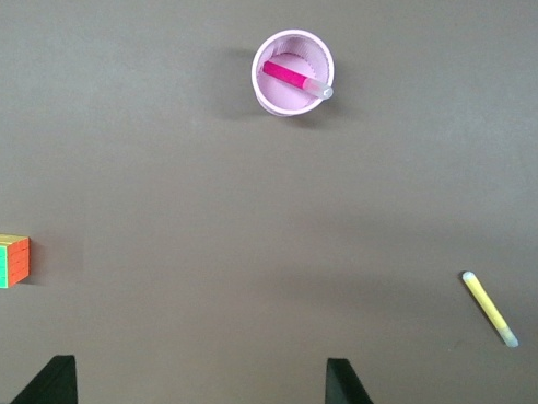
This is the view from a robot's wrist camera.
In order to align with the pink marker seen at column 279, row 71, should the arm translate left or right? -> right
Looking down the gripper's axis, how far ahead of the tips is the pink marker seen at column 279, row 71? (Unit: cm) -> 37.2
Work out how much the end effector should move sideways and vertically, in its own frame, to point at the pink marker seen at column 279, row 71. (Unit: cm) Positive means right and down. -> [7.3, -21.5]
